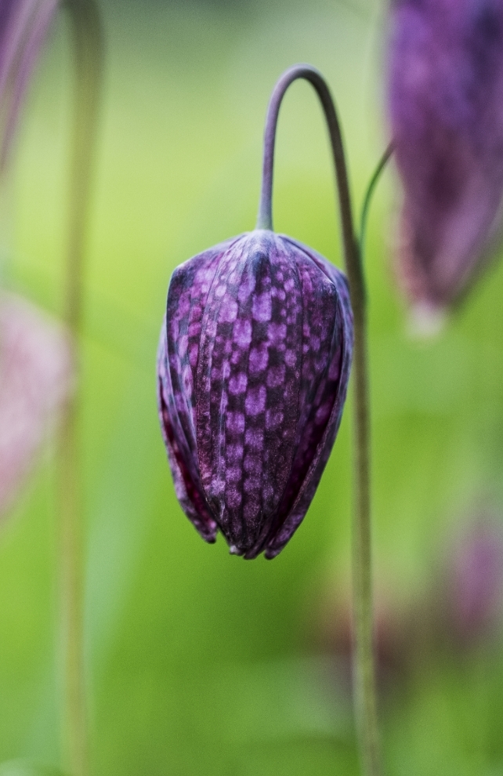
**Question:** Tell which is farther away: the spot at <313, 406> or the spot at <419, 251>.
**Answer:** The spot at <419, 251>

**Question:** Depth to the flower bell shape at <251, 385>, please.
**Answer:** Approx. 16.2 centimeters

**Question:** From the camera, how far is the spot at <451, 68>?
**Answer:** Approx. 18.6 centimeters

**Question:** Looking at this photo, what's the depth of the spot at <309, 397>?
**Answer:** Approx. 16.7 centimeters

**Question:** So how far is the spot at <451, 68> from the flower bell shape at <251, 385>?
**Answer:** Approx. 5.5 centimeters

